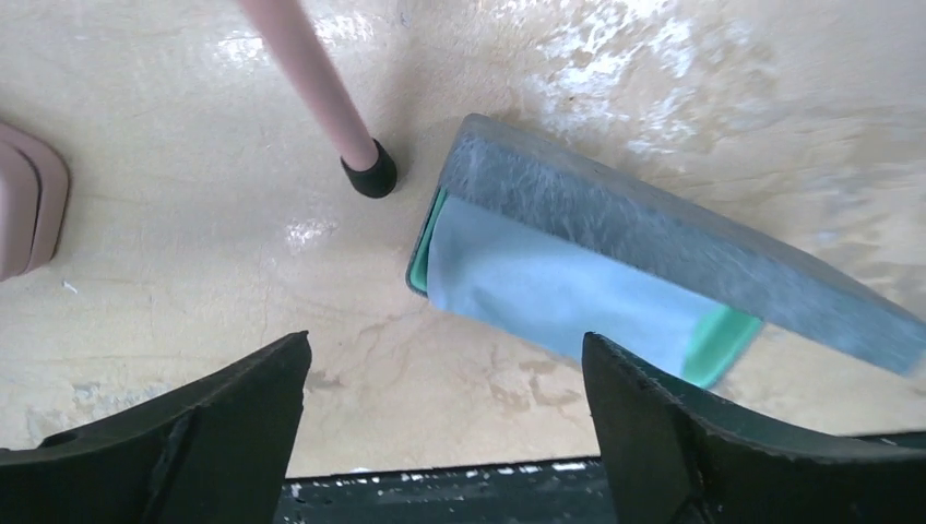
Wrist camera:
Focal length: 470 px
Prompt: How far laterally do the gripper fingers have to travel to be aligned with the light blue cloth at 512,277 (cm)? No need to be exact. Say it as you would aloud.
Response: Three centimetres right

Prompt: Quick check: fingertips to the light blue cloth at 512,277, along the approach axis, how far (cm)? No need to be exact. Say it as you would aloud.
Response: Six centimetres

